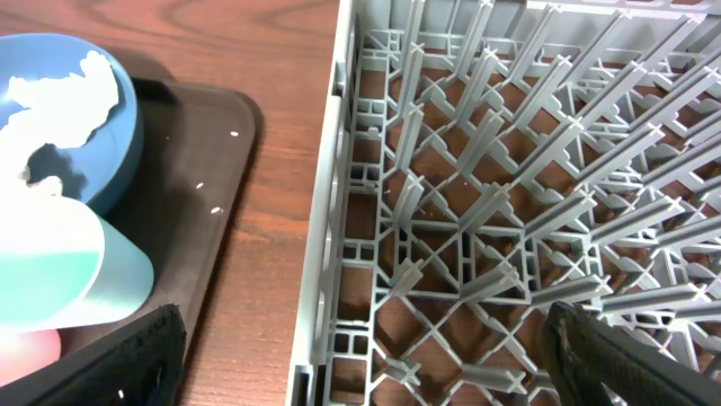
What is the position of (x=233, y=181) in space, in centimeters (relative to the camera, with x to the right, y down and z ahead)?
(-10.6, -1.7, 31.3)

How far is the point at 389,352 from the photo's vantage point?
0.877ft

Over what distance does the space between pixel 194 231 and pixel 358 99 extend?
18.2 centimetres

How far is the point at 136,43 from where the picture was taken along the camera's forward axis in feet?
1.234

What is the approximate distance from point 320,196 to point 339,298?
106 mm

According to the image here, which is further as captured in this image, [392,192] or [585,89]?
[585,89]

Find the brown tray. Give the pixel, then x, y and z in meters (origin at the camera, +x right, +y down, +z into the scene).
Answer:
(203, 169), at (-0.135, -0.028, 0.320)

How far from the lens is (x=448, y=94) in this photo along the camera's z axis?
0.348 meters

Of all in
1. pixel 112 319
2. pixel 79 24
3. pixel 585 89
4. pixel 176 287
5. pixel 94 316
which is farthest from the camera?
pixel 79 24

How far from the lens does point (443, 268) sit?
0.896 ft

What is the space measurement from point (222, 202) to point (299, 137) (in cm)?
9.0

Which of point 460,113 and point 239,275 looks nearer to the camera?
point 239,275

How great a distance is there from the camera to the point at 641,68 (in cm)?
25.8

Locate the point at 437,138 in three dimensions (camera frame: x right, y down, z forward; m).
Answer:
(0.069, -0.054, 0.311)

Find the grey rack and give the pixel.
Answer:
(508,203)

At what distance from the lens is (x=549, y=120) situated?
340 mm

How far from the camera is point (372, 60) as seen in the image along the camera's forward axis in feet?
1.167

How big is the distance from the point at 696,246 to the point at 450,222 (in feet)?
0.637

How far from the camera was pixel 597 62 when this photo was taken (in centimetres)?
35.6
